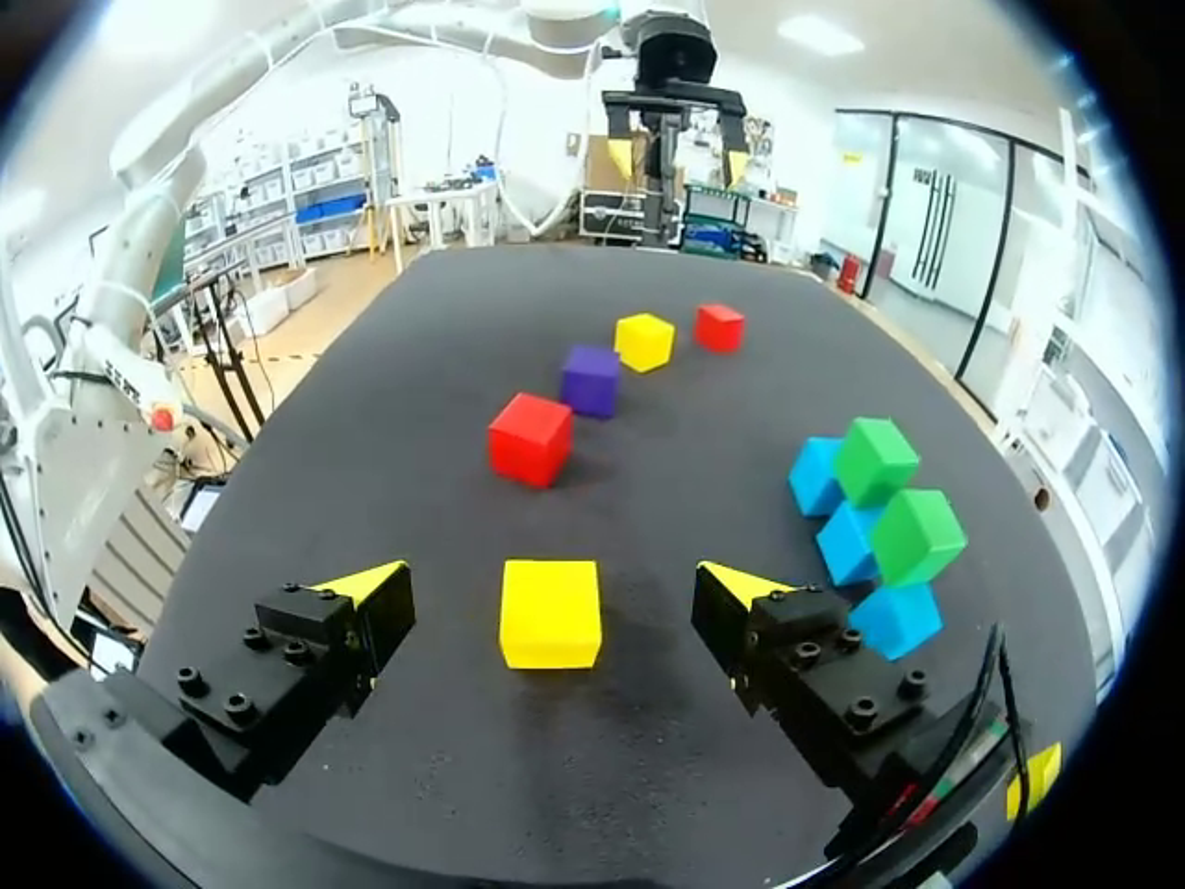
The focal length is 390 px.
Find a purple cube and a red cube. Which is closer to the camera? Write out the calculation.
Purple cube: pixel (593, 382), depth ~ 21.8 cm
Red cube: pixel (530, 439), depth ~ 17.0 cm
Depths: 17.0 < 21.8
Closer to the camera: red cube
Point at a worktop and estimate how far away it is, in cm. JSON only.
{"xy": [373, 428], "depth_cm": 21.6}
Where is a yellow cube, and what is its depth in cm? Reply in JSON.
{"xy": [548, 617], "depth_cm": 10.7}
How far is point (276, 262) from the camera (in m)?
3.536
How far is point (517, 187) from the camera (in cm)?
347.5
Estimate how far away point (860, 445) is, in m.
0.138
